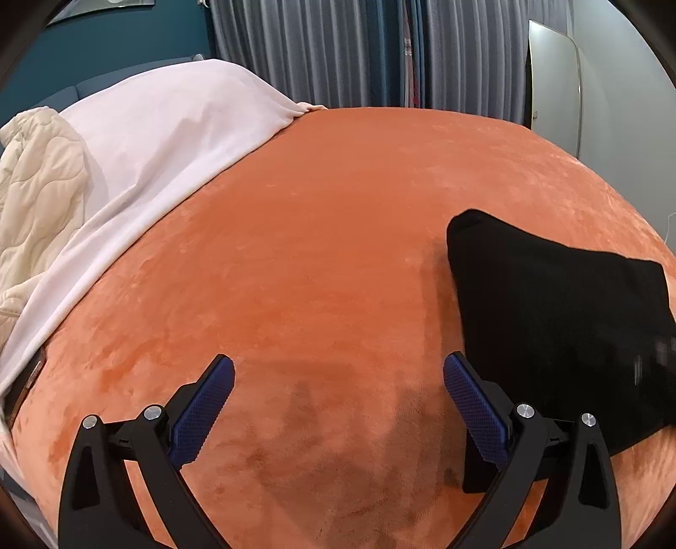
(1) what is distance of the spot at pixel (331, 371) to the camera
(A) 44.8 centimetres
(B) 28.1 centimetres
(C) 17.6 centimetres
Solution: C
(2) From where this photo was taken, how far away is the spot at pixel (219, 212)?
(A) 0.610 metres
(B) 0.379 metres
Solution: B
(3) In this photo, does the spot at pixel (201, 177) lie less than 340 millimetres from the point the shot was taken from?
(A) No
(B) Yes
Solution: A
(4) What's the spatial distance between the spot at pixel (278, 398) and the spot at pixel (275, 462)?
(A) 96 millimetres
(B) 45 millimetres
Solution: B
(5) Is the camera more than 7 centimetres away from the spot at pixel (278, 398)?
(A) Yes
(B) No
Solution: A
